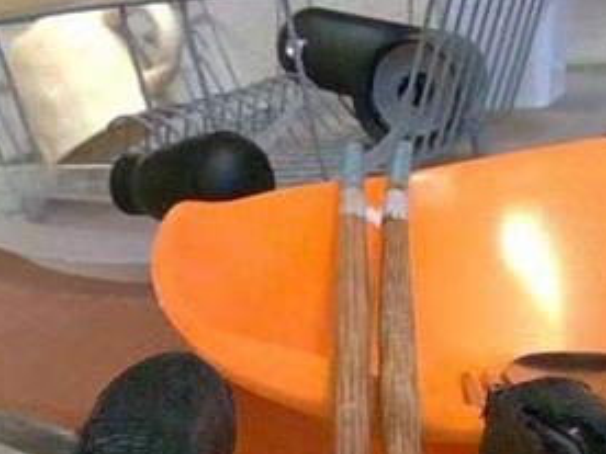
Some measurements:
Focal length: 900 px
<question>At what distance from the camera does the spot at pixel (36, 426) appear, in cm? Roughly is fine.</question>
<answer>It's about 28 cm away.</answer>
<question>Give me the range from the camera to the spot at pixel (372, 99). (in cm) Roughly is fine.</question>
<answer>It's about 51 cm away.</answer>
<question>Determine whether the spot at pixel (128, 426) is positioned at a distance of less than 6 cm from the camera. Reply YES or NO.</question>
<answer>NO.</answer>
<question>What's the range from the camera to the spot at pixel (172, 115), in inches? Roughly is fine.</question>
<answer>It's about 20 in away.</answer>
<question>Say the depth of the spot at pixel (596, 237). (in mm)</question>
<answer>I'd estimate 272 mm.</answer>
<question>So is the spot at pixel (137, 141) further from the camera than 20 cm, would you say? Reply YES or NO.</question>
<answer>YES.</answer>
